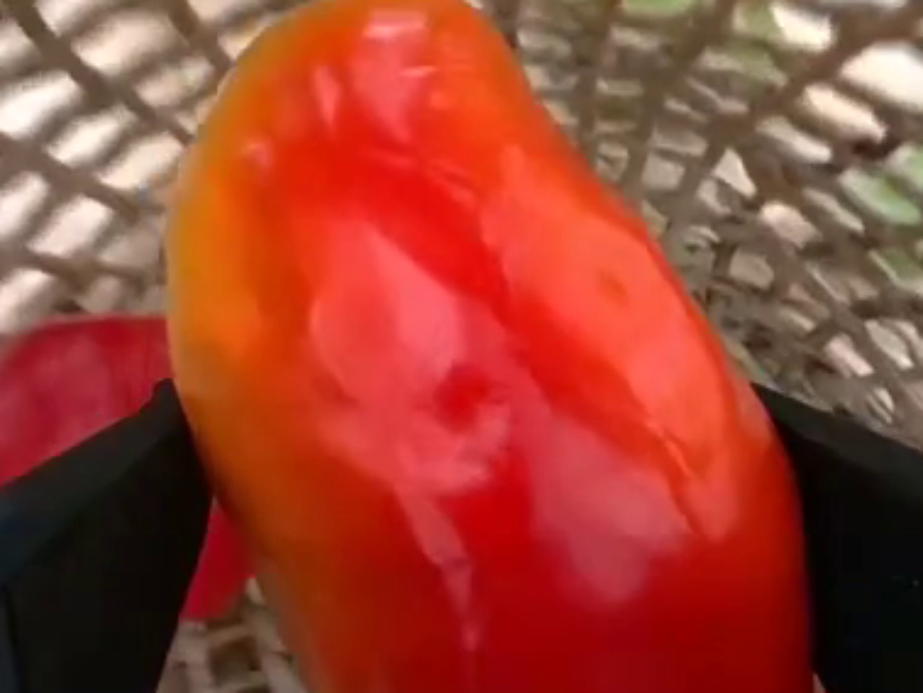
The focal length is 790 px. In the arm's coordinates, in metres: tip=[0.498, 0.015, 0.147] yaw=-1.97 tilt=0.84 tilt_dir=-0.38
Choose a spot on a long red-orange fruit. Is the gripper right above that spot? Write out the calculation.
Long red-orange fruit: at (492, 450)
Where the gripper would land: (482, 409)
Gap right in the picture ≈ -0.001 m
Gap up in the picture ≈ -0.015 m
Picture right, in the arm's axes = (cos(yaw), sin(yaw)) = (cos(-1.97), sin(-1.97)) = (-0.389, -0.921)
Picture up, in the arm's axes = (-sin(yaw), cos(yaw)) = (0.921, -0.389)
Move = gap right × picture right + gap up × picture up = -0.001 × (-0.389, -0.921) + (-0.015) × (0.921, -0.389) = (-0.013, 0.007) m
New position = tip + move = (0.498, 0.015) + (-0.013, 0.007) = (0.485, 0.022) m
Distance to move = √((-0.013)² + 0.007²) = 0.015 m
Lined up (within 0.02 m)? 0.015 < 0.02, so yes
